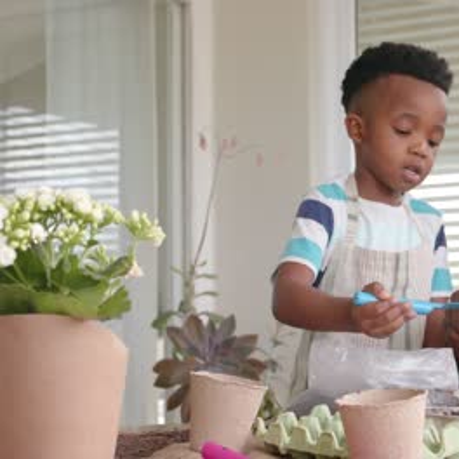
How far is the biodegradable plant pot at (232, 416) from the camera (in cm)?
154.2
